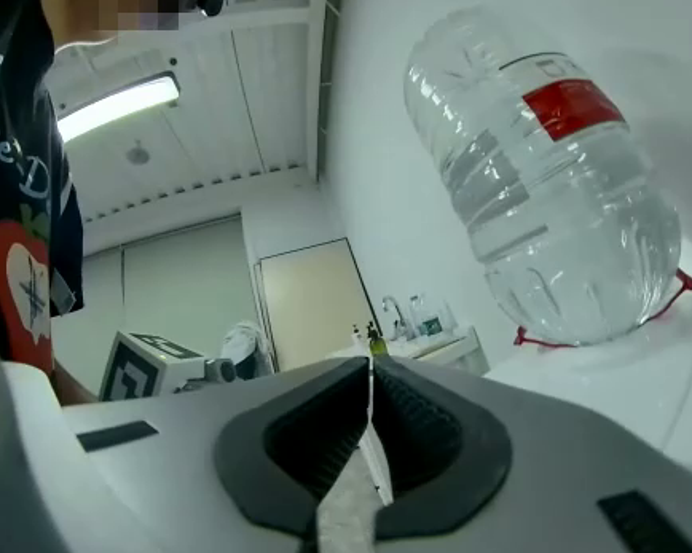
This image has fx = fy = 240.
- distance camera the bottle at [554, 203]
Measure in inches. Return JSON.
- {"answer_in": 6.0}
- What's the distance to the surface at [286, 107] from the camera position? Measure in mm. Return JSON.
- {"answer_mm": 1836}
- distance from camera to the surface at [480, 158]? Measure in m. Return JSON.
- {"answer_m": 0.199}
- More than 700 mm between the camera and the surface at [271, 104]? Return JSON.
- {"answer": true}
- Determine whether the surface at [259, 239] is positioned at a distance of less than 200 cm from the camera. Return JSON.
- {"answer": false}
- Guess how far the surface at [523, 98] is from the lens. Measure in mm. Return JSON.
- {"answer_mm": 147}
